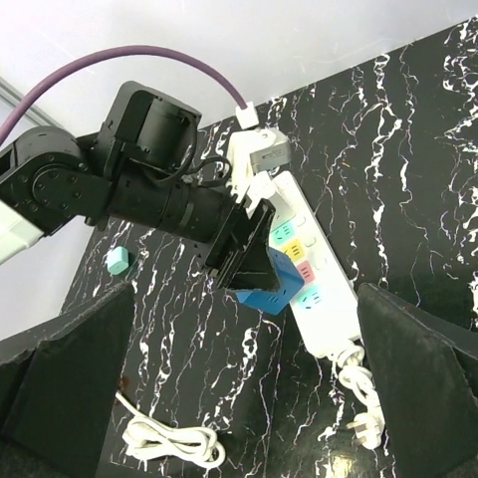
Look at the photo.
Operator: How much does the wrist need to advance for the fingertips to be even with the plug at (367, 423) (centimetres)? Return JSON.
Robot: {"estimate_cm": 3.0}
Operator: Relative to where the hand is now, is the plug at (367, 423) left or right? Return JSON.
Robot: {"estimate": "right"}
